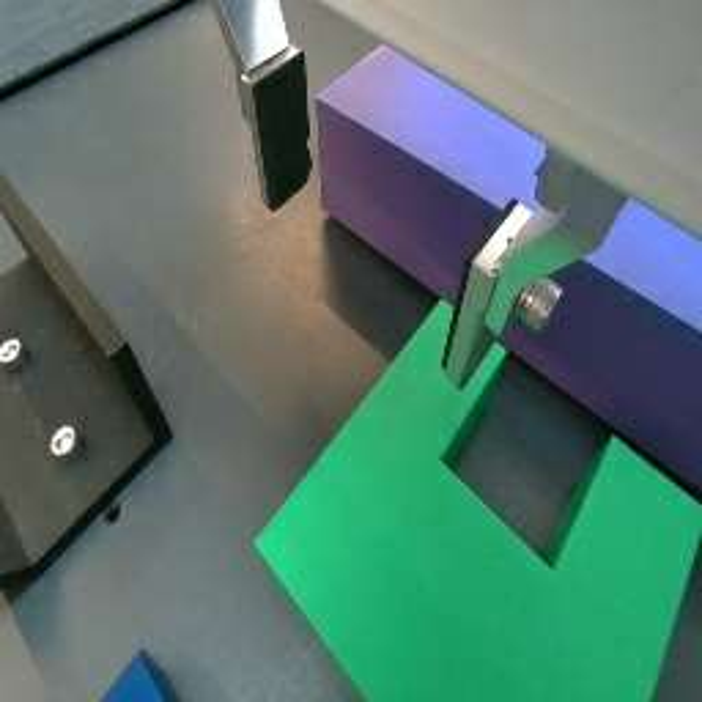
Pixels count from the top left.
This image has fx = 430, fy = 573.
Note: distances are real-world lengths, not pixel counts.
Next, the distance between the spot at pixel [363, 453] and the spot at pixel [366, 72].
Close to 144 mm.

From where this photo was taken, how far away is the spot at pixel [366, 72]?
Its depth is about 208 mm.

How much distance separates the camera from the spot at pixel [407, 174]?
The camera is 184 mm from the spot at pixel [407, 174].

What's the camera depth reading for the spot at pixel [363, 453]?
I'd estimate 142 mm.

Relative to the camera, is the spot at pixel [212, 308] nearer than the spot at pixel [596, 292]? True or false?
False

Okay, the spot at pixel [308, 127] versus the spot at pixel [330, 23]: which one's closer to the camera?
That would be the spot at pixel [308, 127].

What is the direct line distance between the spot at pixel [212, 308] and the spot at pixel [407, 174]?
~105 mm

